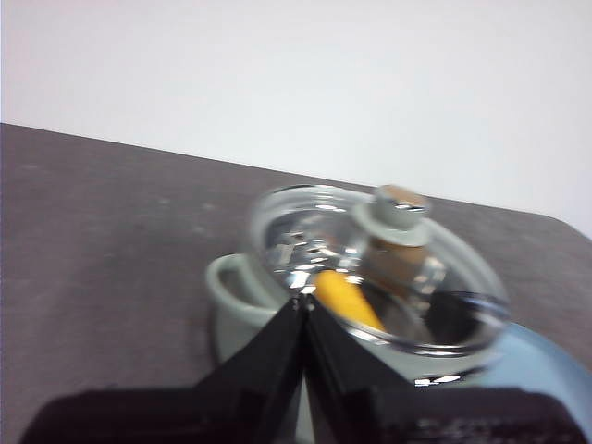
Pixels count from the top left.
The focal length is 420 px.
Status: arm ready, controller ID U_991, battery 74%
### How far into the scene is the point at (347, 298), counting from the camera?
About 38 cm.

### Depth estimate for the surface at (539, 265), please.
79 cm, roughly.

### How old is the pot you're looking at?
I can't tell from the photo.

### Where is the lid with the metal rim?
On top of the pot.

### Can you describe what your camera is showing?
I see a pale pot with a clear, metal-rimmed lid, a yellow item and a blue round object nearby on a dark surface, with my black gripper in front.

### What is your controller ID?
My controller ID is U_991.

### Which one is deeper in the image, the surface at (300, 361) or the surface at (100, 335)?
the surface at (100, 335)

